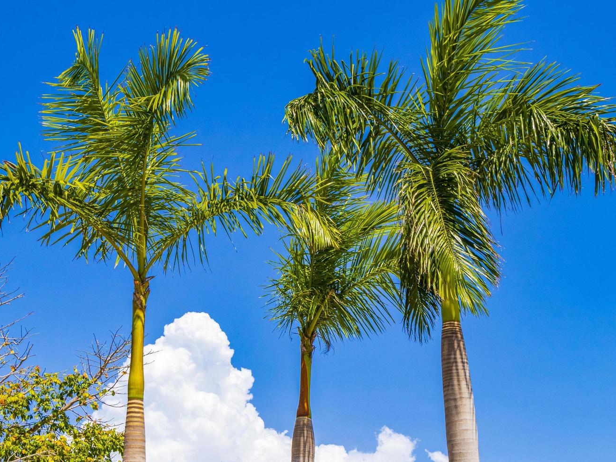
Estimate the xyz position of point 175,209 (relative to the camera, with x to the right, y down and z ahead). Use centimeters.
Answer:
(-175, -29, 797)

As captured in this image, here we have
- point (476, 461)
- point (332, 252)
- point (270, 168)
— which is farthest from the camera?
point (332, 252)

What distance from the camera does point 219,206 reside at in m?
7.65

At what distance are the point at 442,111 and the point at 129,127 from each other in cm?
383

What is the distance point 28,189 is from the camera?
683 cm

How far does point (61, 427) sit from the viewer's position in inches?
462

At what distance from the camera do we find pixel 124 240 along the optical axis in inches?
299

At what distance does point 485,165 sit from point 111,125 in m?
4.59

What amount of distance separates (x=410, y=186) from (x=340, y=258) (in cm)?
344

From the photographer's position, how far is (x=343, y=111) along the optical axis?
749 centimetres

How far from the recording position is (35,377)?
1170 centimetres

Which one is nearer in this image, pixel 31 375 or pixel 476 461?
pixel 476 461

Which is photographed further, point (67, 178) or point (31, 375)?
point (31, 375)

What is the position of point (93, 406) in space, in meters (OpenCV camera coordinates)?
(-4.36, 3.56, 12.26)

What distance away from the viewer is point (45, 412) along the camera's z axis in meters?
11.7

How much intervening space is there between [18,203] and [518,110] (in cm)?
579

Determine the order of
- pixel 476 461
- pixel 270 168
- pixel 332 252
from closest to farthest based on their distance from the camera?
pixel 476 461, pixel 270 168, pixel 332 252

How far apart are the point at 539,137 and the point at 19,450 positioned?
992 centimetres

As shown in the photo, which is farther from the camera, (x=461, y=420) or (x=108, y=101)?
(x=108, y=101)

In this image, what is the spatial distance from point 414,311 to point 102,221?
13.6 ft

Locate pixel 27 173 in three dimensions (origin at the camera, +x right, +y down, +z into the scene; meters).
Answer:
(-3.16, -0.65, 6.78)

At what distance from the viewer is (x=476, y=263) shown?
22.1ft

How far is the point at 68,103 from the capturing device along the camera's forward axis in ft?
25.0
